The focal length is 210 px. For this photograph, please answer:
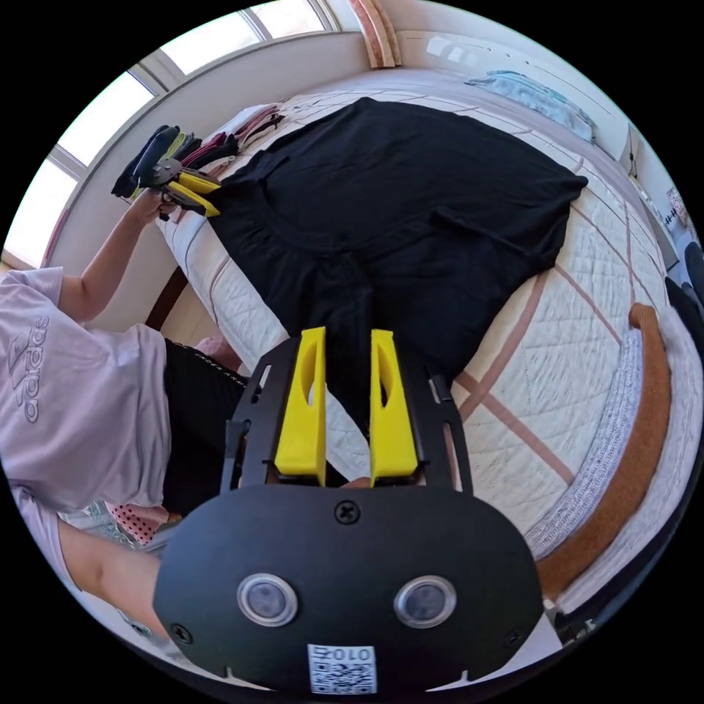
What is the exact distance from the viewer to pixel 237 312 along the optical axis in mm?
296

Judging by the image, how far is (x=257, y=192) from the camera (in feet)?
1.022

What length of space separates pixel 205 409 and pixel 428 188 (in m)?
0.551

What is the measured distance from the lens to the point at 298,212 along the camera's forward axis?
27.8 centimetres

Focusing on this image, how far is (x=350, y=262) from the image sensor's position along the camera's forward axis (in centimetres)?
22.9

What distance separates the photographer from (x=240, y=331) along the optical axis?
302 mm

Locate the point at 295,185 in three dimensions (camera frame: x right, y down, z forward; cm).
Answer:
(-10.6, -32.8, 29.7)

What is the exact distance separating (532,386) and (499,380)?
4.4 centimetres

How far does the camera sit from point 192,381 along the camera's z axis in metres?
0.351

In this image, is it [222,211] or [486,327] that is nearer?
[486,327]

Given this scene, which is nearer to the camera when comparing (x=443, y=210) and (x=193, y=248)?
(x=443, y=210)

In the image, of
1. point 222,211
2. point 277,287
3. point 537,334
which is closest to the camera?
point 537,334

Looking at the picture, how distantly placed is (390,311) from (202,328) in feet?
4.925

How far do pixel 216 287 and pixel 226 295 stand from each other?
0.042 metres

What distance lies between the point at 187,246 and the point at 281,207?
0.324 metres

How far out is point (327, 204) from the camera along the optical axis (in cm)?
26.8

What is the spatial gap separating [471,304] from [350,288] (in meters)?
0.130

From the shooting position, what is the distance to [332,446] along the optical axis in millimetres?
251

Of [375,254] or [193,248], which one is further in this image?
[193,248]

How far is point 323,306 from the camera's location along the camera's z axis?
0.756ft

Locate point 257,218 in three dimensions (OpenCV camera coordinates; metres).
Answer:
(-0.171, -0.252, 0.296)

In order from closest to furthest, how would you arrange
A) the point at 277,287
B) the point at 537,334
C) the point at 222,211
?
1. the point at 537,334
2. the point at 277,287
3. the point at 222,211

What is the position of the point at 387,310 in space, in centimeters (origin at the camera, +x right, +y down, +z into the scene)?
(3.7, -5.2, 21.4)
